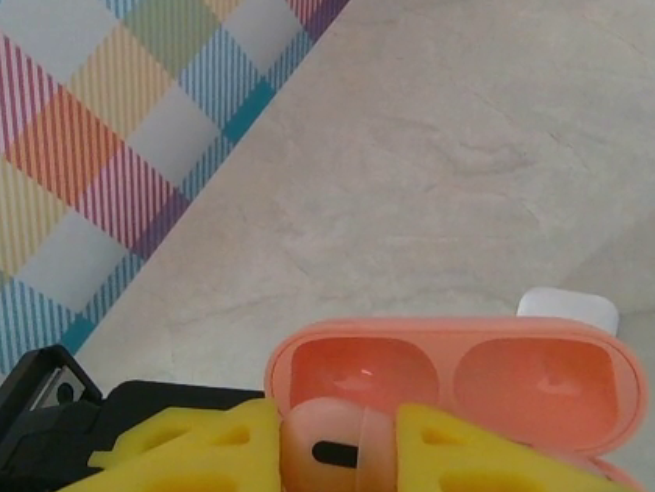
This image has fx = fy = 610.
Let me know the depth of the point at column 415, row 242. In mm, please. Reply in plain English.
Answer:
The distance between the camera and the point at column 415, row 242 comes out to 486 millimeters.
Next: the point at column 222, row 239 or the point at column 559, row 422, which is closer to the camera? Reply in plain English.
Answer:
Of the two, the point at column 222, row 239 and the point at column 559, row 422, the one nearest the camera is the point at column 559, row 422.
How much further from the camera does the point at column 144, row 199 appear to be than the point at column 7, row 21? In mm, please. Reply in plain English.
Answer:
The extra depth of the point at column 144, row 199 over the point at column 7, row 21 is 153 millimeters.
What's the depth to the point at column 649, row 470? In mm, please. Reply in plain English.
Answer:
The camera is separated from the point at column 649, row 470 by 333 millimeters.
If you stretched a string from the point at column 649, row 470 straight to the point at column 7, row 21, how long would it be? In mm, please. Reply in plain English.
Answer:
From the point at column 649, row 470 to the point at column 7, row 21 it is 590 millimeters.
